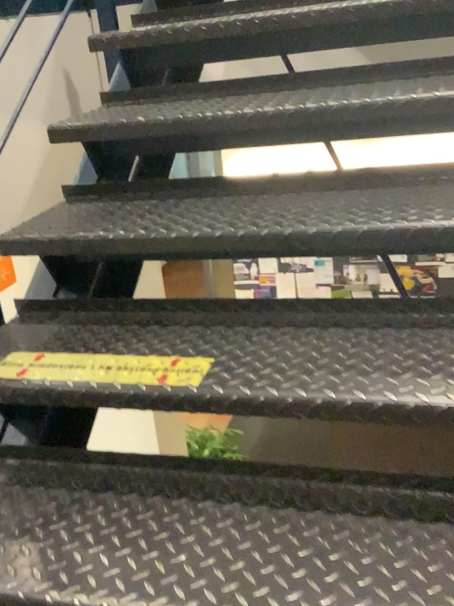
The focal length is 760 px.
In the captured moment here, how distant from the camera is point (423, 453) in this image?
1.17 m

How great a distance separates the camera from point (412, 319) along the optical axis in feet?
4.38

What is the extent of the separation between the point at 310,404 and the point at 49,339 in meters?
0.56

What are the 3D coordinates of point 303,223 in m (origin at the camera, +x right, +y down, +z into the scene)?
(0.14, -0.15, 1.42)

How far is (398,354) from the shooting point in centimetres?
123

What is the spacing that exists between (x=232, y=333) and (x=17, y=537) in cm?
51

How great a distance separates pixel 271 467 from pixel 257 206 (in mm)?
544

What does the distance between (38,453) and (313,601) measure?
66cm

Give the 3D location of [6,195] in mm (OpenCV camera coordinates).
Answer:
(-981, -479, 3341)

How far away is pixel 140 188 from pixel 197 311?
383 millimetres

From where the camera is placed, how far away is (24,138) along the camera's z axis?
11.1ft

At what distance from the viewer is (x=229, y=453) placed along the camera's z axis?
1221 mm

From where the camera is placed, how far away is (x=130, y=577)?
1046 mm

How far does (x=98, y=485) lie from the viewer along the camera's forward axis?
1.27 meters

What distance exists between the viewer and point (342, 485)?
118 cm

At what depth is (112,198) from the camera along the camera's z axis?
1647 millimetres

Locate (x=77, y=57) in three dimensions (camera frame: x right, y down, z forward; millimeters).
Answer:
(-734, -1202, 3702)
